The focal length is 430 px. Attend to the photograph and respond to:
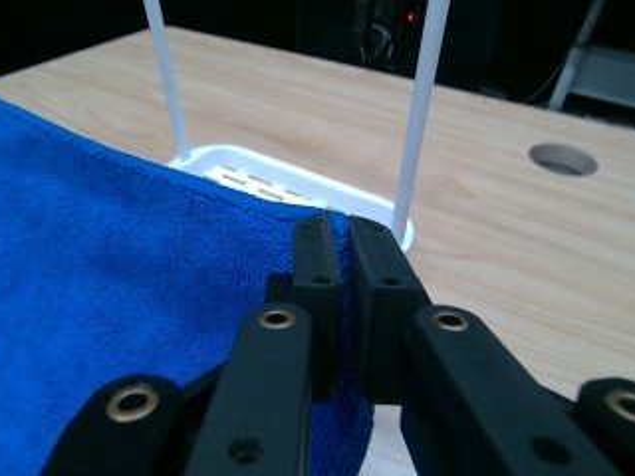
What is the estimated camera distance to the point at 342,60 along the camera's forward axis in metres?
1.522

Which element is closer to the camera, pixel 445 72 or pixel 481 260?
pixel 481 260

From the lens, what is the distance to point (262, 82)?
0.456 metres

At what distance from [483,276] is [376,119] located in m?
0.198

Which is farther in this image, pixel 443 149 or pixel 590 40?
pixel 590 40

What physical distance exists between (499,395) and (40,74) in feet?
1.875

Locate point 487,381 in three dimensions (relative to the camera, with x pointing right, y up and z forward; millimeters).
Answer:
(22, -19, 56)

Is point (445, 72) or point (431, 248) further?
point (445, 72)

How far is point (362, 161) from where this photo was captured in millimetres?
337

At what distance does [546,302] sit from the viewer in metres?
0.231

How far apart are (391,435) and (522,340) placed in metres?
0.084

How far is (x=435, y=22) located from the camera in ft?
0.529

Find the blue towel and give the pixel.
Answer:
(80, 276)

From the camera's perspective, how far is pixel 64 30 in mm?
1115

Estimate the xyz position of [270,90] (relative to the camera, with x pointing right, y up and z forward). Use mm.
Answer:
(-48, 151, 438)

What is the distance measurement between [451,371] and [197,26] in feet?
5.309

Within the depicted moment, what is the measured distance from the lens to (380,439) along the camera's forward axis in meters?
0.177

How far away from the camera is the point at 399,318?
0.254 ft
